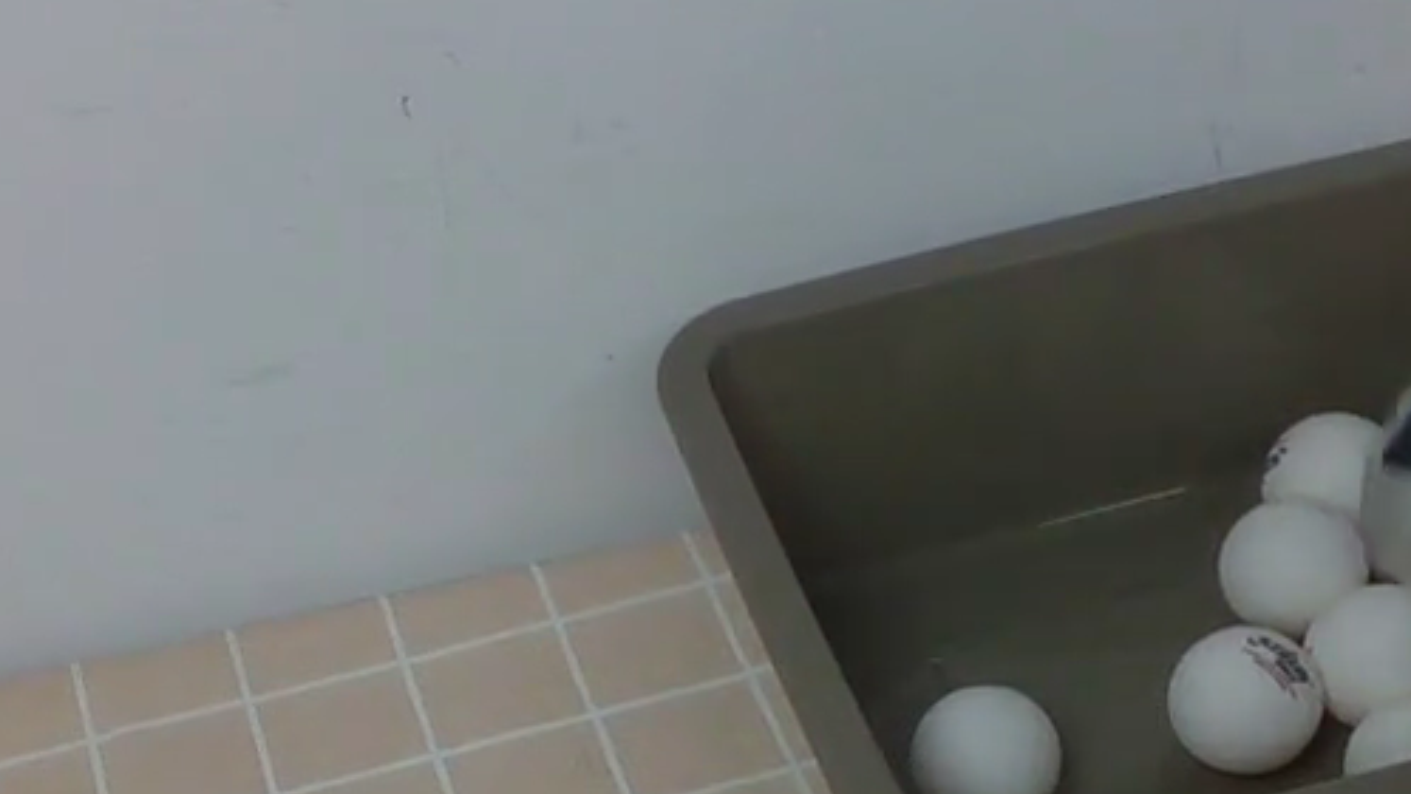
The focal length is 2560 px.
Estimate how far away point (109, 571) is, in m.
0.777
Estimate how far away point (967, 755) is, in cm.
68.5
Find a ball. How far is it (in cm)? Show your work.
Location: (1245, 701)
Endpoints: (1168, 700), (1324, 700)
Span in pixels = 1324 - 1168 = 156 px
Actual span ≈ 4.1 cm
Depth = focal length · actual span / span in pixels = 2560 · 4.1 / 156 = 67.3 cm
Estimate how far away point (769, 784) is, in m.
0.732
